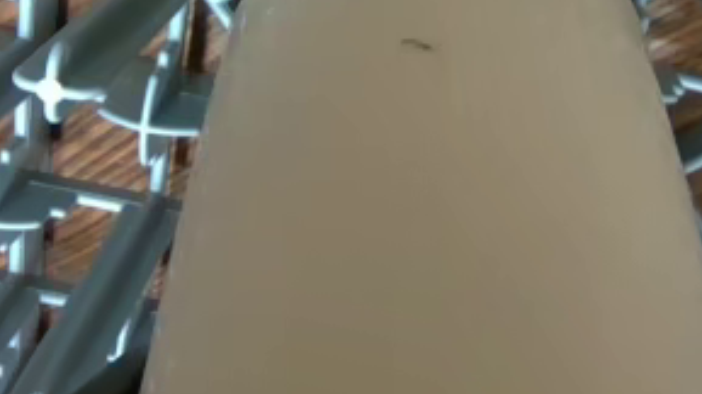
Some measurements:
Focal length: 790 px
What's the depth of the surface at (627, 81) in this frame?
9.0 cm or so.

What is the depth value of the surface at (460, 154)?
Close to 7.5 cm.

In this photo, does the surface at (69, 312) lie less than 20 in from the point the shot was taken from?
Yes.

